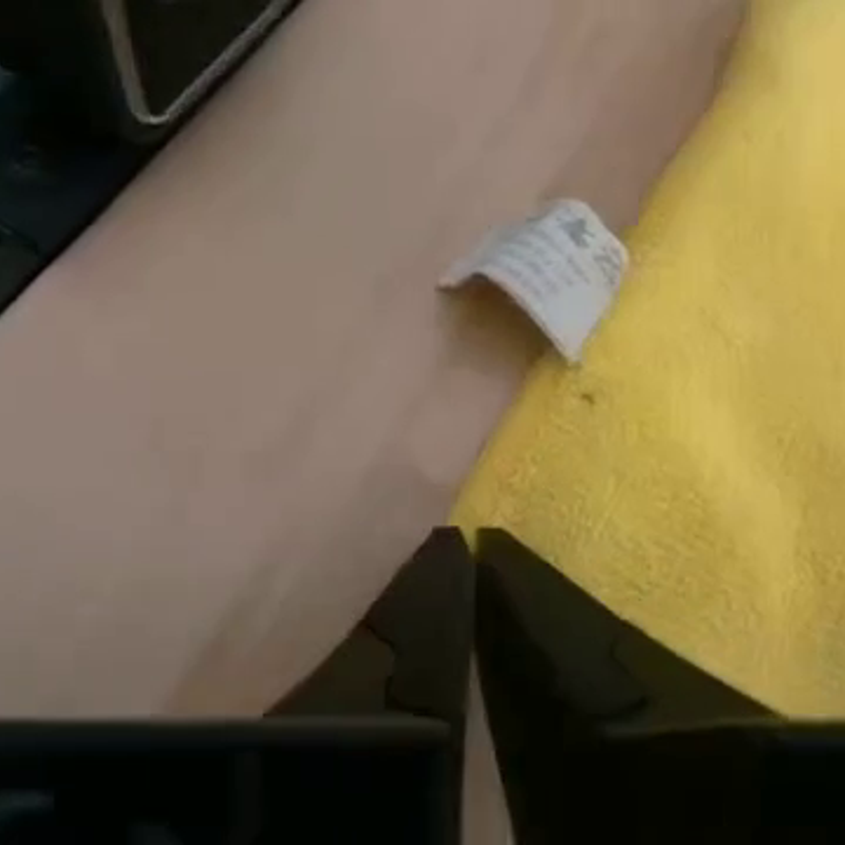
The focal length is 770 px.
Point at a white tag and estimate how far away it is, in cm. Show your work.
Position in the image: (548, 273)
Opposite edges: (494, 234), (611, 302)
Size in the image = sqrt((611 - 494)^2 + (302 - 234)^2) = 135 px
Physical size: about 2.0 cm
Depth = focal length * physical size / size in the image = 770 * 2.0 / 135 = 11.4 cm
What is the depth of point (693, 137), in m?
0.134
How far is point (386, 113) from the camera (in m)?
0.119
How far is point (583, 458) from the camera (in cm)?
10.8
